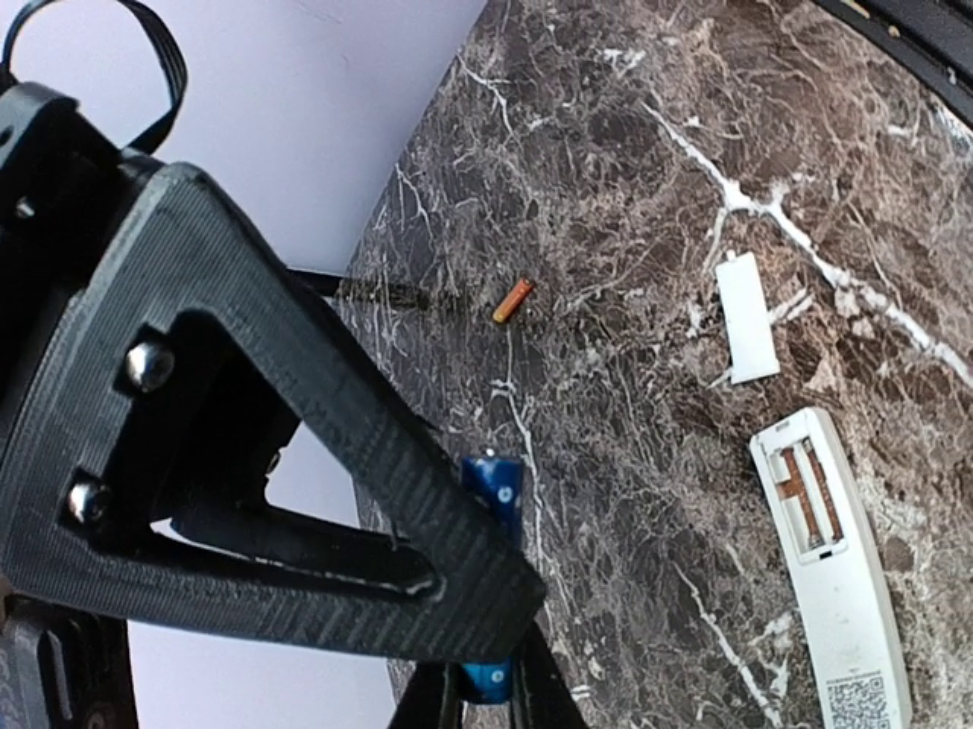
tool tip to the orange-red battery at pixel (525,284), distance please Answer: 30.9 centimetres
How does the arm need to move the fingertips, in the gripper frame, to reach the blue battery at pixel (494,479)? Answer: right: 0.1 centimetres, then up: 4.0 centimetres, then forward: 0.1 centimetres
